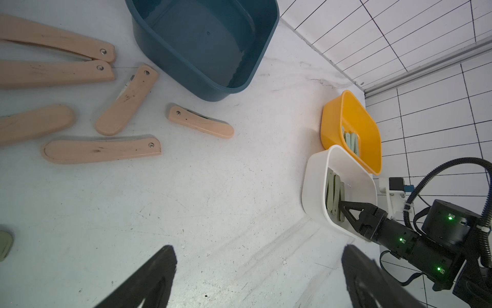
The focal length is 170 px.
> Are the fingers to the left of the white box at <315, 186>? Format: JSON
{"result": true}
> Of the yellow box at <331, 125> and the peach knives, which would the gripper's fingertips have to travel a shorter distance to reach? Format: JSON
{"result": "peach knives"}
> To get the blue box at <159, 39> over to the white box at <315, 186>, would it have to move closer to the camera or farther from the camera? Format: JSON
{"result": "farther"}
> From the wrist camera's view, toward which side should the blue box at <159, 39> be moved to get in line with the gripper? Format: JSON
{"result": "right"}
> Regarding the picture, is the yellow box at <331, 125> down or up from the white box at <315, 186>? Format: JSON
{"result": "up"}
